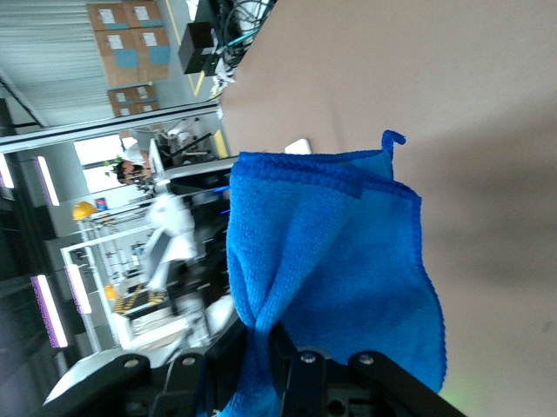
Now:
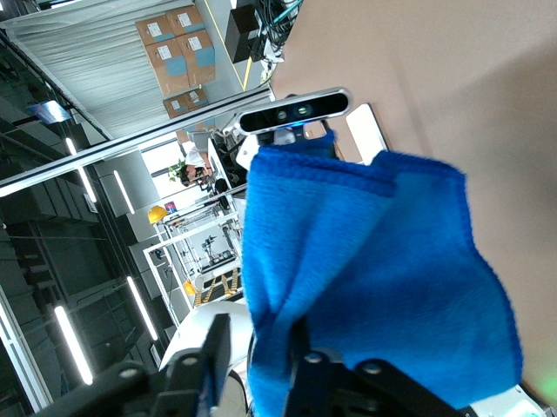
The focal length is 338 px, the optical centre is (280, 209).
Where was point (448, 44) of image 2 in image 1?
[375, 104]
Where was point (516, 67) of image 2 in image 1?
[424, 136]
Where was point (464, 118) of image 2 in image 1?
hidden
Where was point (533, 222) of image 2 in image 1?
[428, 269]
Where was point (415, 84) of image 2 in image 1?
[347, 131]
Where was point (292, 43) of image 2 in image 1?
[244, 68]
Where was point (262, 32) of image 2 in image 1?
[216, 51]
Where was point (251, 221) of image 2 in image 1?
moved
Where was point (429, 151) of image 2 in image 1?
hidden
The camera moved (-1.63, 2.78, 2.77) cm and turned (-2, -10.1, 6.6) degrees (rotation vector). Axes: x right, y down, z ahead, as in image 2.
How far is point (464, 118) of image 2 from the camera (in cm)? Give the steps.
Match in image 1: hidden, so can't triangulate
Depth by eye: about 54.0 cm
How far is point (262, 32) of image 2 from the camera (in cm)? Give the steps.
Match in image 1: (216, 51)
Lens distortion: small
With the camera's turn undone = (216, 51) rotated by (2, 10.1, -6.6) degrees = (257, 45)
Shift in y = 45 - 32 = 13 px
Pixels from centre = 45 - 209 = -164 px
Depth = (focal length * move down - pixels from centre * move ahead) / shift = (338 * 2.78 - (-164) * 2.77) / 13 = (939.64 - (-454.28)) / 13 = 1393.92 / 13 = 107.2 cm
